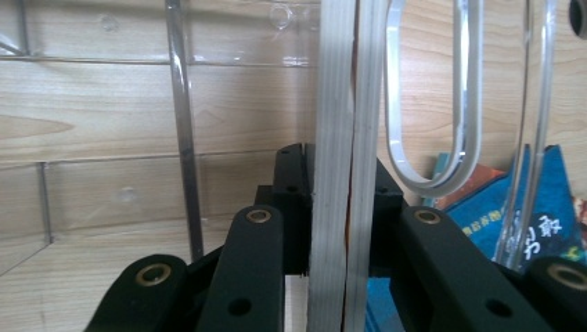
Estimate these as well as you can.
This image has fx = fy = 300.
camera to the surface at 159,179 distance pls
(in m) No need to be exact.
Depth: 0.19m.

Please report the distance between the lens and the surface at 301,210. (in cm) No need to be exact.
8cm or so.

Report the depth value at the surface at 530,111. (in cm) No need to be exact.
Somewhere near 27cm.

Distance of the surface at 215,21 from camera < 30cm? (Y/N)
Y

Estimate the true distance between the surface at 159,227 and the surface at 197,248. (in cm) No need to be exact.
My estimate is 3cm.

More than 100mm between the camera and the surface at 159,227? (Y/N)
Y

